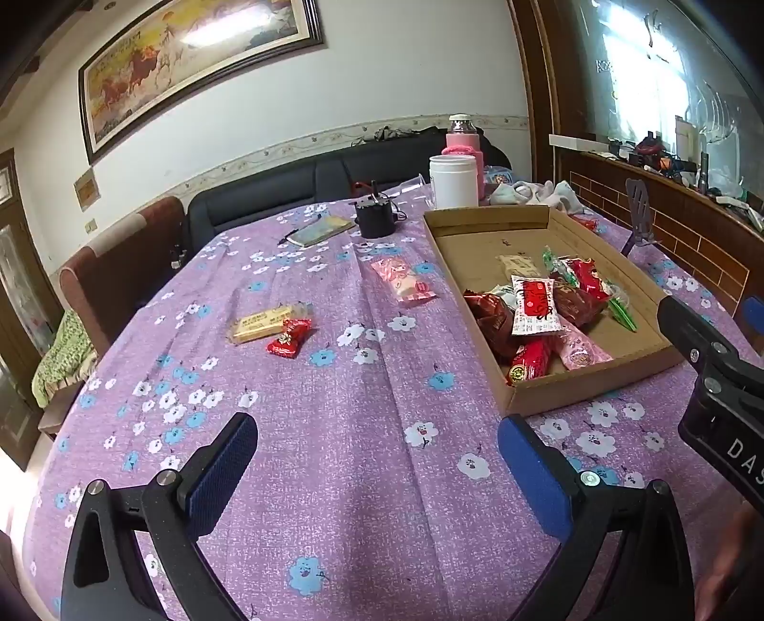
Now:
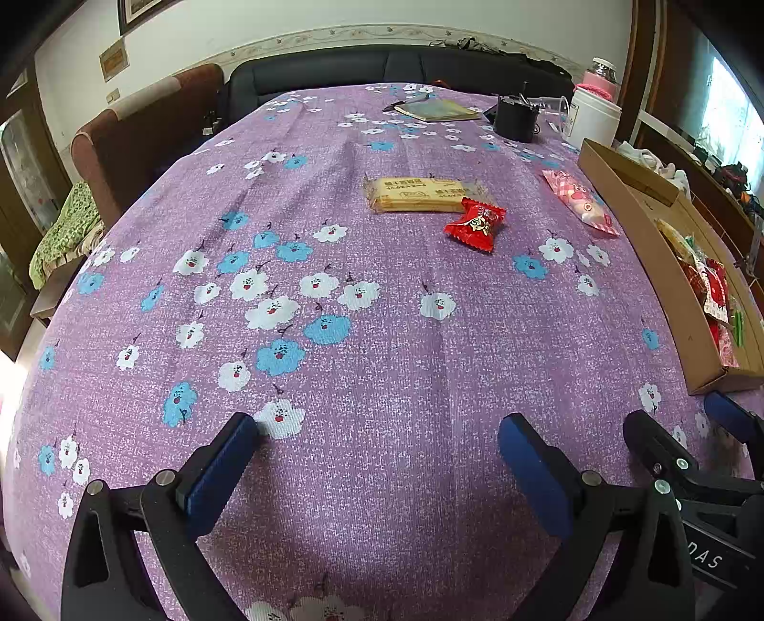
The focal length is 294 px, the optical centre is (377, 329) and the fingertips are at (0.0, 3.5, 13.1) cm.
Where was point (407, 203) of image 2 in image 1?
[251, 335]
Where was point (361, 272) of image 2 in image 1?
[217, 386]
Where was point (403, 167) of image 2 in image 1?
[265, 302]
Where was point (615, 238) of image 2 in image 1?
[432, 299]
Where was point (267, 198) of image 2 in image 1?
[184, 343]
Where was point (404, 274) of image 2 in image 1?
[238, 383]
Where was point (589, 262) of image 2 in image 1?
[385, 333]
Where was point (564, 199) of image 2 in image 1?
[387, 284]
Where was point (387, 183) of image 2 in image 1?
[244, 322]
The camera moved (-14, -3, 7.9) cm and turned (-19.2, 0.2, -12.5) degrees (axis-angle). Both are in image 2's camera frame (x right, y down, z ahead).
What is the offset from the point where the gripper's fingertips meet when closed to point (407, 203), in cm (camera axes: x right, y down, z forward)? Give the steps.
Match in image 1: (251, 335)
Lens distortion: too large to triangulate
Depth by eye ≈ 18.8 cm
Right of the camera ≈ 2.1 cm
Down from the camera ≈ -8.6 cm
Offset = (right, down, depth) - fingertips = (2.1, -8.6, 18.8) - (0.0, 3.5, 13.1) = (2.1, -12.1, 5.7) cm
Between the fingers? no
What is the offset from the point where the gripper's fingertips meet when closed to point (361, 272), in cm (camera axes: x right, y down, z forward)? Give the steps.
Match in image 1: (217, 386)
Lens distortion: too large to triangulate
Depth by eye ≈ 16.0 cm
Right of the camera = (x - centre x) * depth / focal length = (361 - 377) * 16.0 / 294 = -0.9 cm
Down from the camera = (y - centre y) * depth / focal length = (272 - 329) * 16.0 / 294 = -3.1 cm
Offset = (right, down, depth) - fingertips = (-0.9, -3.1, 16.0) - (0.0, 3.5, 13.1) = (-0.9, -6.6, 2.9) cm
Between the fingers? no
